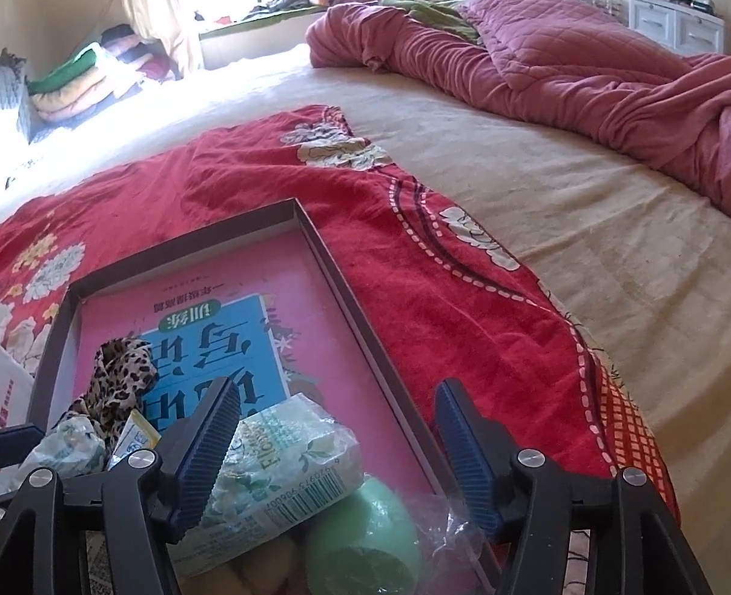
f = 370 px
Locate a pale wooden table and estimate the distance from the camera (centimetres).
No pale wooden table in view

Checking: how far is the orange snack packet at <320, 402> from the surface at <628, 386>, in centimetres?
Not visible

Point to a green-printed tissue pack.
<281, 472>

